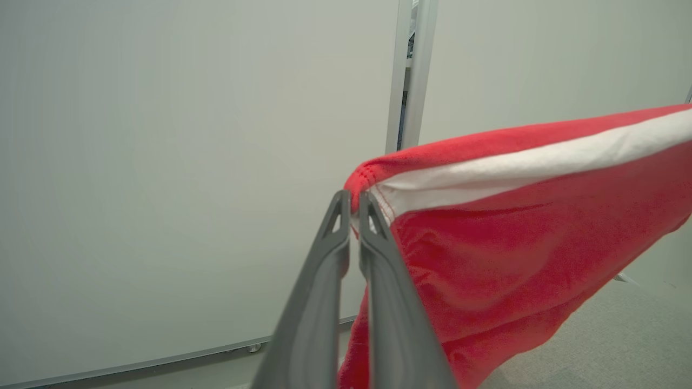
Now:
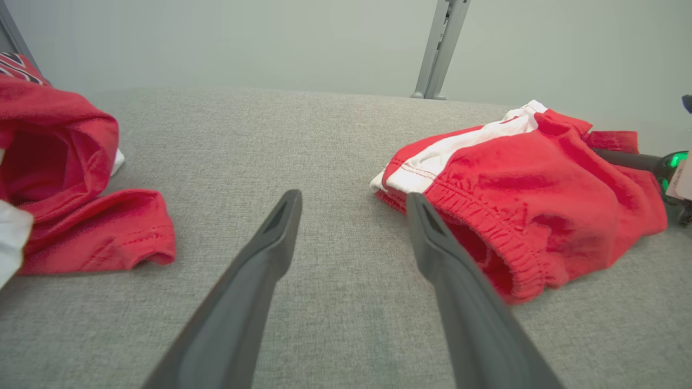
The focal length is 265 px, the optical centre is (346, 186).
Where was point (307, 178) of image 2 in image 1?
out of view
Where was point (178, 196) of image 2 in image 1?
out of view
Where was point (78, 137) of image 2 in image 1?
out of view
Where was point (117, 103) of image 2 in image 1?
out of view
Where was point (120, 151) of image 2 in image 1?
out of view
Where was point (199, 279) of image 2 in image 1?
out of view
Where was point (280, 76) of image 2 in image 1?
[227, 282]
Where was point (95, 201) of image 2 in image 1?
out of view
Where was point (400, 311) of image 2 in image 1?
out of view
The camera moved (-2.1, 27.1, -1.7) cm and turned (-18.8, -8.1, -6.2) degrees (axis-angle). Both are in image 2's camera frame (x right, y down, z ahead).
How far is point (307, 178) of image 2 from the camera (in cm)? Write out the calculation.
Same point in image 1: out of view, so can't triangulate
Estimated depth: about 20.5 cm
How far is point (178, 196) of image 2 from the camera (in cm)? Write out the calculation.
Same point in image 1: out of view, so can't triangulate
Estimated depth: about 18.1 cm
